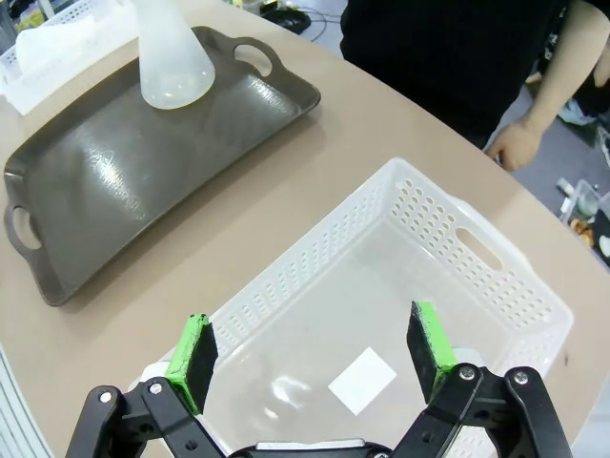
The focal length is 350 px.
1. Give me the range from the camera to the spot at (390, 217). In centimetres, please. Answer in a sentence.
Measured from the camera, the spot at (390, 217) is 34.6 cm away.
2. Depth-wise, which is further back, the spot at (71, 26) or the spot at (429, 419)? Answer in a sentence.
Of the spot at (71, 26) and the spot at (429, 419), the more distant from the viewpoint is the spot at (71, 26).
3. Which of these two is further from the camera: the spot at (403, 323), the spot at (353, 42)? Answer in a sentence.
Ranking the spot at (403, 323) and the spot at (353, 42) by depth, the farther comes out as the spot at (353, 42).
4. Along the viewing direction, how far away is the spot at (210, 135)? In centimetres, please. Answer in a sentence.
The estimated depth of the spot at (210, 135) from the camera is 39.3 cm.
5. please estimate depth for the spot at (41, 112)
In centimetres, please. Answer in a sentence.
Along the camera's viewing axis, the spot at (41, 112) is 43.9 cm out.
